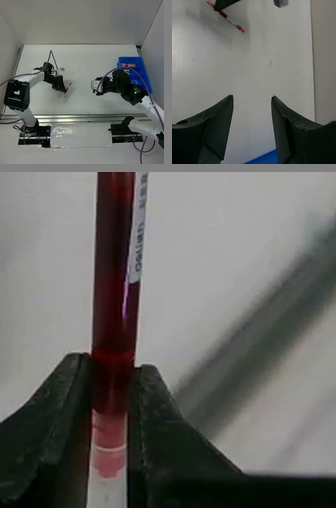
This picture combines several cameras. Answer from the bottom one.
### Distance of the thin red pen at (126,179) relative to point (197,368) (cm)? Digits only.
21.5

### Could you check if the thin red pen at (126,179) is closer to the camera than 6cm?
No.

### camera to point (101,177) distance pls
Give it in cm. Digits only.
11.8

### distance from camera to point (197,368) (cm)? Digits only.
32.7

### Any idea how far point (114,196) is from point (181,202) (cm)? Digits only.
13.4

